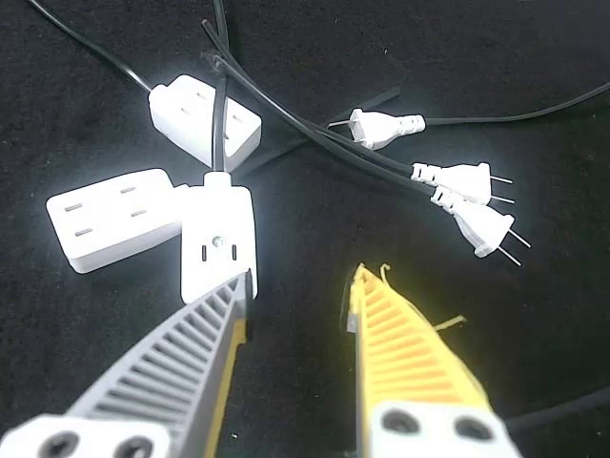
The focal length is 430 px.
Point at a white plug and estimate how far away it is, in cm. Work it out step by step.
Position in the image: (219, 239)
Edge pixels: (182, 237), (254, 237)
Size in pixels = 254 - 182 = 72 px
True size ≈ 2.9 cm
Depth = focal length · true size / size in pixels = 430 · 2.9 / 72 = 17.3 cm
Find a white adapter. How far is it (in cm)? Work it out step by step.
Position in the image: (109, 219)
Edge pixels: (110, 179), (138, 252)
Size in pixels = √((138 - 110)² + (252 - 179)²) = 78 px
True size ≈ 3.3 cm
Depth = focal length · true size / size in pixels = 430 · 3.3 / 78 = 18.2 cm
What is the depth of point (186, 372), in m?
0.09
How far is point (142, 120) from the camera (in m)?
0.22
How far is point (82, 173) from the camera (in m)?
0.20
